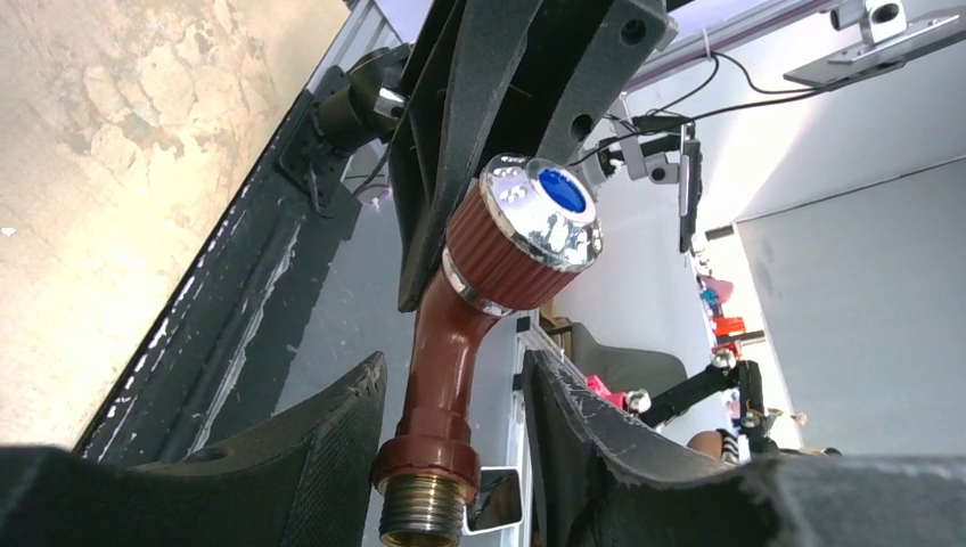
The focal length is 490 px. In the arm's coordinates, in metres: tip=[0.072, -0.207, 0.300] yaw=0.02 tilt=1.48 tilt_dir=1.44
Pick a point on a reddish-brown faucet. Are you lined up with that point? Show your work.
Reddish-brown faucet: pixel (524, 230)
Going straight down, the gripper lands at: (37, 466)
Error right in the image ≈ -0.034 m (measured in the arm's xy plane; from this camera angle, the point appears right of the landing spot)
Error up in the image ≈ 0.012 m
Image right, in the arm's axes = (cos(yaw), sin(yaw)) = (cos(0.02), sin(0.02)) = (1.000, 0.020)
Image up, in the arm's axes = (-sin(yaw), cos(yaw)) = (-0.020, 1.000)
Move = error right * image right + error up * image up = -0.034 * (1.000, 0.020) + 0.012 * (-0.020, 1.000) = (-0.034, 0.011) m
Target = tip + move = (0.072, -0.207) + (-0.034, 0.011) = (0.038, -0.196) m
Distance to move = sqrt((-0.034)^2 + 0.011^2) = 0.036 m
Lined up (within 0.02 m)? 0.036 >= 0.02, so no
